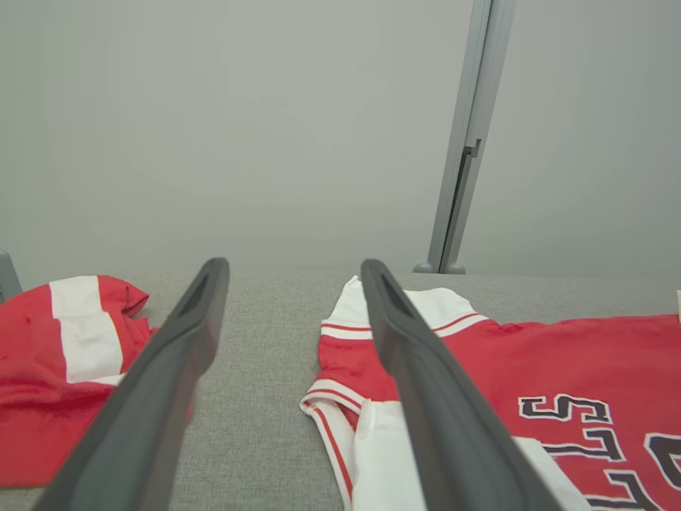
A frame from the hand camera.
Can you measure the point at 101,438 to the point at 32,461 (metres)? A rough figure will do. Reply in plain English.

Straight-line distance, the point at 101,438 to the point at 32,461: 0.22 m.

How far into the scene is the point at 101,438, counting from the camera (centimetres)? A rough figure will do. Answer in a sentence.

The point at 101,438 appears at a camera distance of 5 cm.

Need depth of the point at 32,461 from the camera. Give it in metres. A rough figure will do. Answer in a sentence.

The point at 32,461 sits 0.19 m from the camera.

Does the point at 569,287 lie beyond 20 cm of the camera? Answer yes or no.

Yes

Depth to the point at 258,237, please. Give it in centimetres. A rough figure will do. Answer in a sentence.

Relative to the camera, the point at 258,237 sits at a depth of 73 cm.

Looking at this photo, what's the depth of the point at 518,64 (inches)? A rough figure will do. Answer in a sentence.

The camera sees the point at 518,64 at a depth of 24 in.

